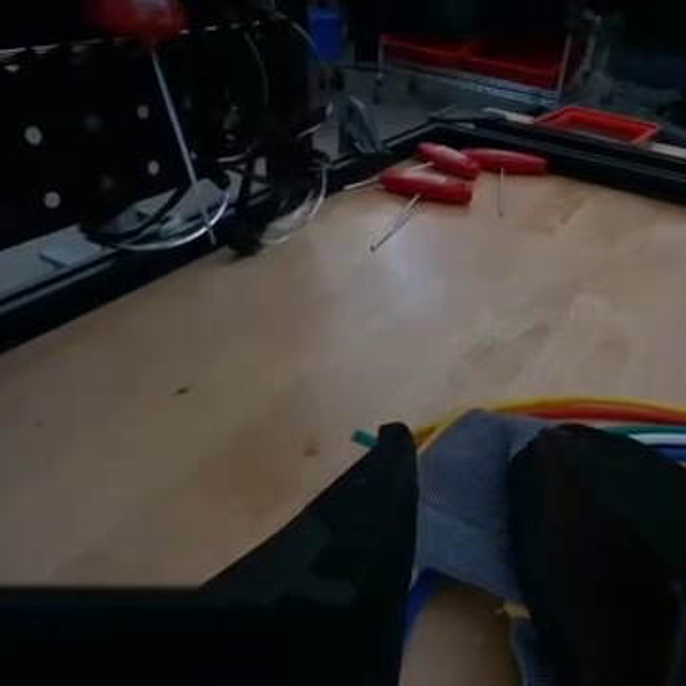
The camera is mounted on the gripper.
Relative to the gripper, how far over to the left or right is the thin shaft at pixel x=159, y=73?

Left: 15.0 centimeters

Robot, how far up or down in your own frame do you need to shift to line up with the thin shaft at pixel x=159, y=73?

Up: 8.2 centimeters

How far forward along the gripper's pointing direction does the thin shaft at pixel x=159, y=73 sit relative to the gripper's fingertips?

26.5 centimeters

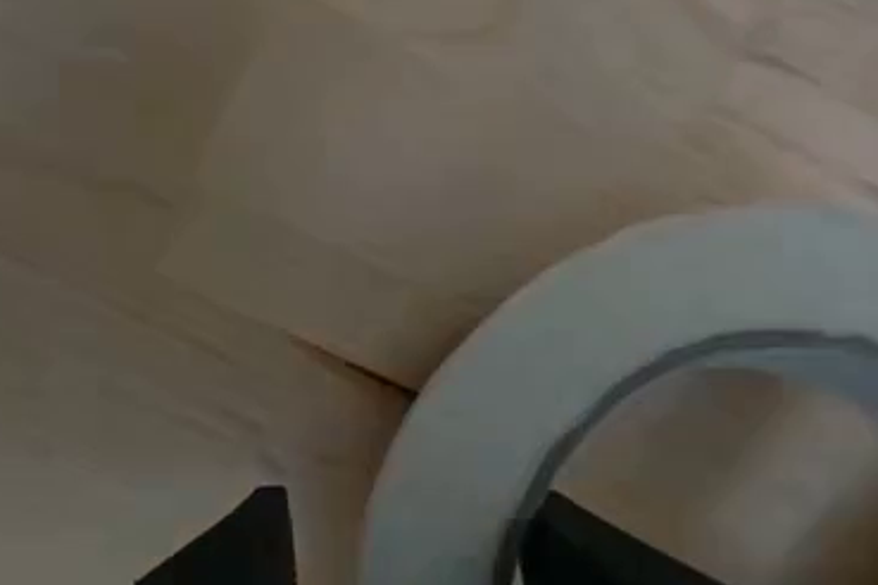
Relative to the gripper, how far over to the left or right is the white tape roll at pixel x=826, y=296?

Right: 5.2 centimeters

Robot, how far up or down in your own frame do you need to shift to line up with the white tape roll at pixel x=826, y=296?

Up: 3.1 centimeters

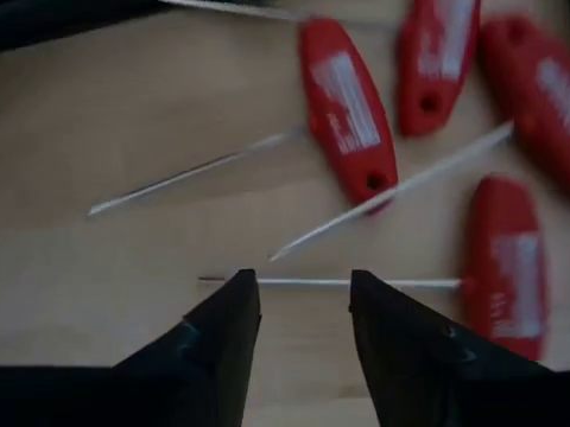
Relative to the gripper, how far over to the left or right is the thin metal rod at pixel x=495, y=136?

Right: 7.7 centimeters

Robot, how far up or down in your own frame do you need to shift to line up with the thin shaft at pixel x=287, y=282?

Down: 2.4 centimeters

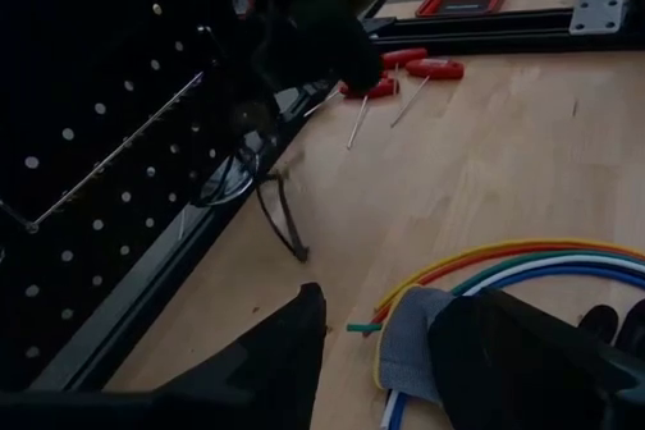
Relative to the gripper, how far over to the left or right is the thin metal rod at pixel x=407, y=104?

Right: 4.3 centimeters

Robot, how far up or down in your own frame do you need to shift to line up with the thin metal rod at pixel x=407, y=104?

Up: 3.2 centimeters

